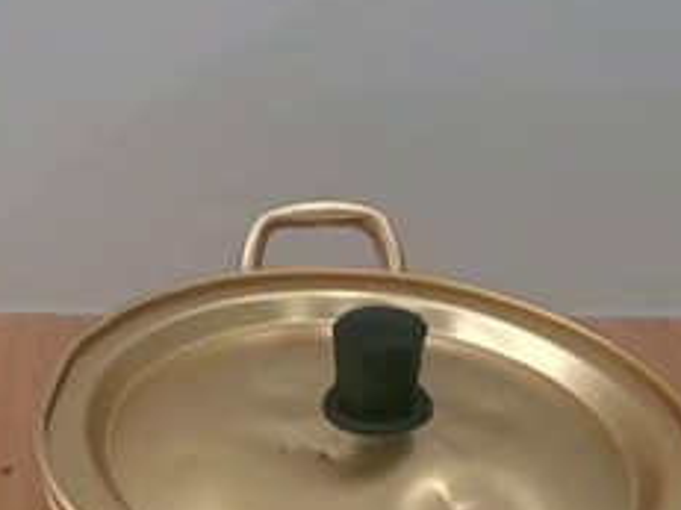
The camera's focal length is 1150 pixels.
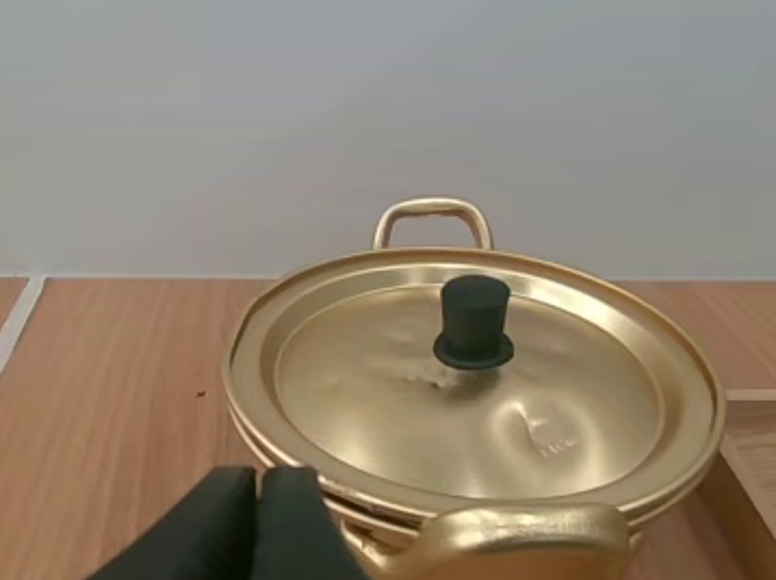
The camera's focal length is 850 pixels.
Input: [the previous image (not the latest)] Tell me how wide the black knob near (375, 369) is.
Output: 0.021 m
